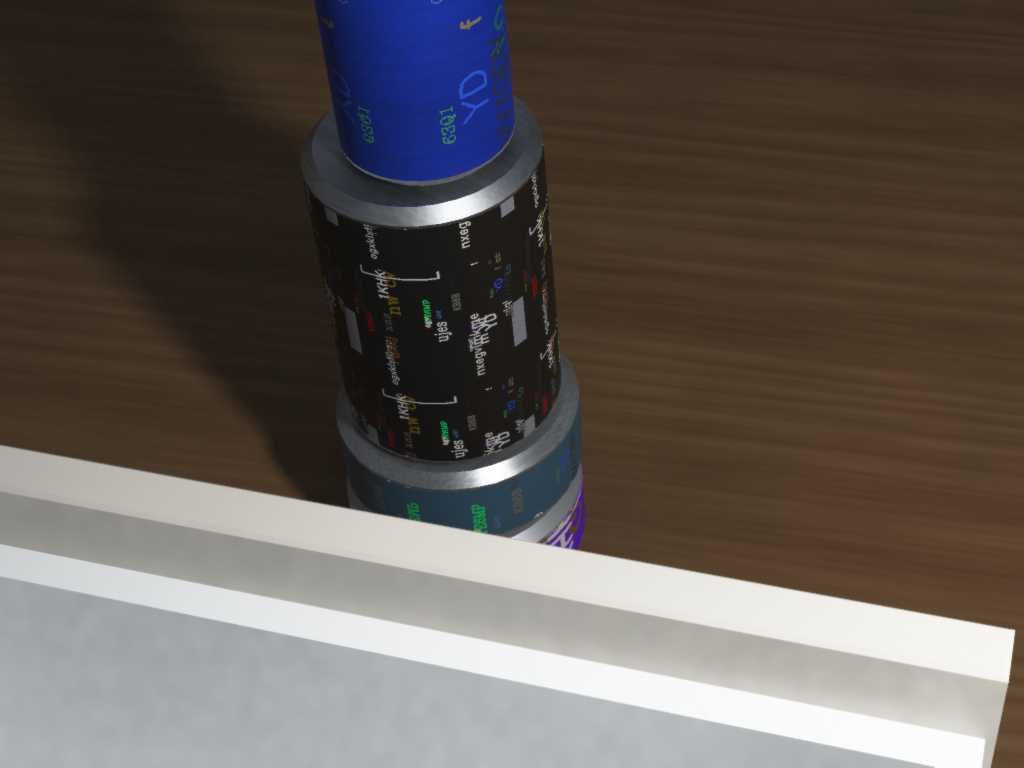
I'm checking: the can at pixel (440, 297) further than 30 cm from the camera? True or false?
true
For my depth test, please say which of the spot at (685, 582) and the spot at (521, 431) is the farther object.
Looks like the spot at (521, 431).
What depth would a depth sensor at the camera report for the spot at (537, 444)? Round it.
Roughly 60 cm.
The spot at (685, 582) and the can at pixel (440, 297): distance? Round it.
Approximately 22 cm.
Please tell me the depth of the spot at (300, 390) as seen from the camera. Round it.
The spot at (300, 390) sits about 72 cm away.
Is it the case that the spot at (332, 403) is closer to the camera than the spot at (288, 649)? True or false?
false
